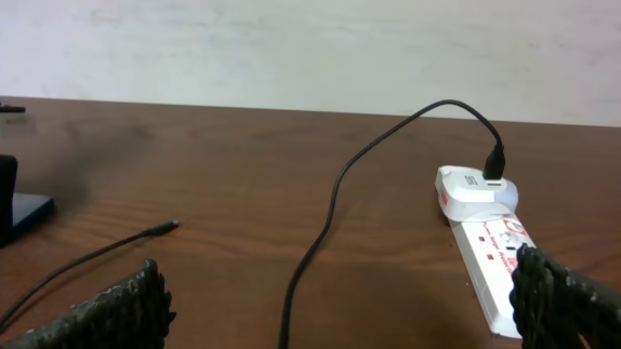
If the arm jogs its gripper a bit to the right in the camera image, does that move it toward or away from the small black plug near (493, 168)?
toward
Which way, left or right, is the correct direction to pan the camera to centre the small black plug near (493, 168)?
right
